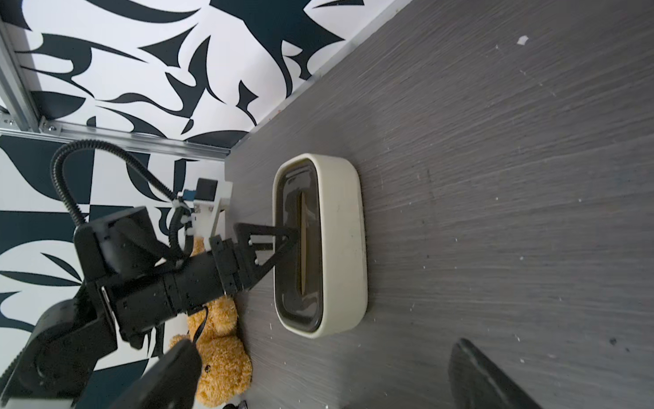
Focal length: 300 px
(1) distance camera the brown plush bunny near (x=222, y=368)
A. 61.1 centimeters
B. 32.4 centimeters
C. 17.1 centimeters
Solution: A
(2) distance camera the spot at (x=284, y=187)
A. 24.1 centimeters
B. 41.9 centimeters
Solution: B
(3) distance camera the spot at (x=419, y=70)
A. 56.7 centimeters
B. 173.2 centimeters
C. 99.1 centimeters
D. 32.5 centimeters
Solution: D
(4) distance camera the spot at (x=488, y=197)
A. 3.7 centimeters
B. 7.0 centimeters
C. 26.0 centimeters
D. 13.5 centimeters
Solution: C
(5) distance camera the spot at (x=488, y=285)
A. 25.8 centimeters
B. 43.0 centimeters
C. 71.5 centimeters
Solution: A
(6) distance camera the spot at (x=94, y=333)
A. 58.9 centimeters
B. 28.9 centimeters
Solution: B
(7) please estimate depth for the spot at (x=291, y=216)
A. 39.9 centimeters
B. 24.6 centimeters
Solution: A
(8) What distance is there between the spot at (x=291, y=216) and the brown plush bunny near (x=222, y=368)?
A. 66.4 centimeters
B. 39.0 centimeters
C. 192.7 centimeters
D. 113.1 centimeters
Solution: B
